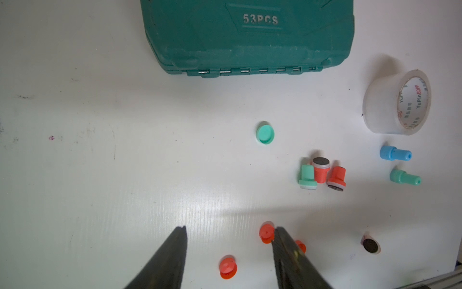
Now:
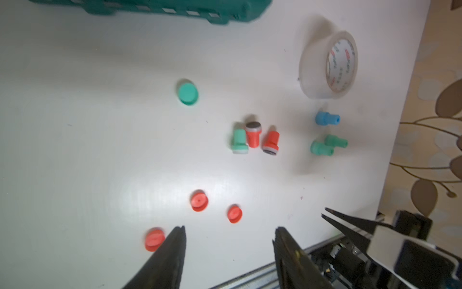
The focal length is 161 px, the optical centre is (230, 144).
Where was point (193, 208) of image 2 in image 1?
[262, 239]
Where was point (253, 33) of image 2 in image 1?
[321, 77]
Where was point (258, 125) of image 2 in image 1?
[327, 162]
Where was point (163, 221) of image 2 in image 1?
[235, 249]
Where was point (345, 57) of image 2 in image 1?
[414, 92]
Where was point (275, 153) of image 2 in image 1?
[342, 189]
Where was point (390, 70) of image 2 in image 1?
out of view
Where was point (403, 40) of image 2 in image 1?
out of view
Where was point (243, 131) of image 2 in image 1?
[311, 167]
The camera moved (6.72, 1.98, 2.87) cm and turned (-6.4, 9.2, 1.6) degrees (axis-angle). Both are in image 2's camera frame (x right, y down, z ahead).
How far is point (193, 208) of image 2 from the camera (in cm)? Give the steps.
In image 1: (262, 239)
Lens distortion: small, but non-square pixels can throw off triangulation
Depth: about 24.2 cm
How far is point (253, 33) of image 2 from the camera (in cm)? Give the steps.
In image 1: (321, 77)
Lens distortion: small, but non-square pixels can throw off triangulation
Depth: about 23.8 cm
